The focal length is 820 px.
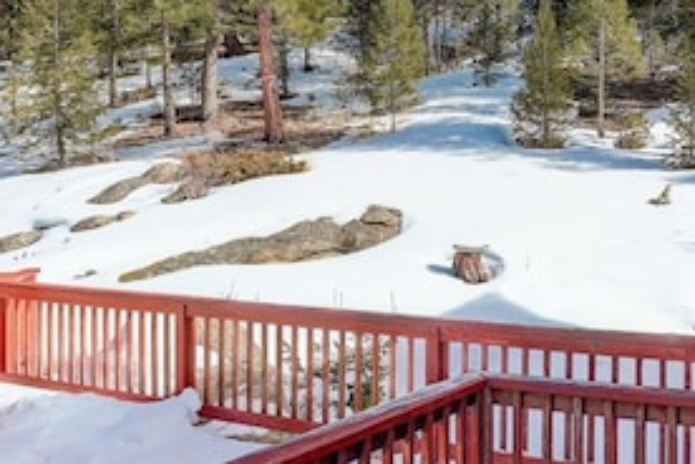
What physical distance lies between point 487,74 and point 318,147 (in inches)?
327

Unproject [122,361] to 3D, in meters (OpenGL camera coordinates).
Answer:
(-1.63, -0.96, -6.79)

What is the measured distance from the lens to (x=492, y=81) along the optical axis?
86.0 feet

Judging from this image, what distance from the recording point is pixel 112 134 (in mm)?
23503

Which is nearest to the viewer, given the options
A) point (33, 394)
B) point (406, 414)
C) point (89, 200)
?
point (406, 414)

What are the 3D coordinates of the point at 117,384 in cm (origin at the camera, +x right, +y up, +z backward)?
(-162, -110, -665)

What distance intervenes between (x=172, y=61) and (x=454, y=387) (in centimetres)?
2519

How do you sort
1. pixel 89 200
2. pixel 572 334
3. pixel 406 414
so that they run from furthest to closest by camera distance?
pixel 89 200, pixel 572 334, pixel 406 414

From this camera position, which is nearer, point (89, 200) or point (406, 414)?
point (406, 414)

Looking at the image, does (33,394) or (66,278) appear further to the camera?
(66,278)

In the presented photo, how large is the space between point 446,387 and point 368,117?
66.6 ft

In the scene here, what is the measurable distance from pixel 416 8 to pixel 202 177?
1354cm

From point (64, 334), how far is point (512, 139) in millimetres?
14132

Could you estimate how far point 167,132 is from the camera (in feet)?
78.2

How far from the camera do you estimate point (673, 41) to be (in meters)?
22.9

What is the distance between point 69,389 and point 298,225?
261 inches

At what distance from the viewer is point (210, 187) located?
17.0 m

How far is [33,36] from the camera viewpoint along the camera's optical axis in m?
23.9

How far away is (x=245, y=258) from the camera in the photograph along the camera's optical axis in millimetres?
12559

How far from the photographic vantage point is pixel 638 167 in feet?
52.4

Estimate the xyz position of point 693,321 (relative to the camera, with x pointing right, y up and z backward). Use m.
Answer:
(4.16, -1.09, -9.33)

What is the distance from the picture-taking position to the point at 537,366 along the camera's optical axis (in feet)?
20.8

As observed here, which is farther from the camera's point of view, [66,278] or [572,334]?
[66,278]
